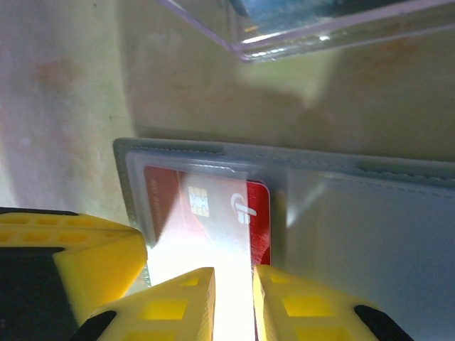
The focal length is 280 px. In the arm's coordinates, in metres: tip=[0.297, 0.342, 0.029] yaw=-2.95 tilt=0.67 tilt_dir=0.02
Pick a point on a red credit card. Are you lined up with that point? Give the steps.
Red credit card: at (202, 202)
Spot straight below the gripper: (245, 269)
Offset right in the image ≈ -0.017 m
Offset up in the image ≈ 0.023 m
Image right, in the arm's axes = (cos(yaw), sin(yaw)) = (cos(-2.95), sin(-2.95)) = (-0.982, -0.190)
Image up, in the arm's axes = (-sin(yaw), cos(yaw)) = (0.190, -0.982)
Move = offset right × image right + offset up × image up = -0.017 × (-0.982, -0.190) + 0.023 × (0.190, -0.982) = (0.021, -0.019) m
New position = tip + move = (0.297, 0.342) + (0.021, -0.019) = (0.318, 0.323) m
Length of the move = √(0.021² + (-0.019)²) = 0.028 m
Lined up (within 0.02 m)? 0.028 ≥ 0.02, so no
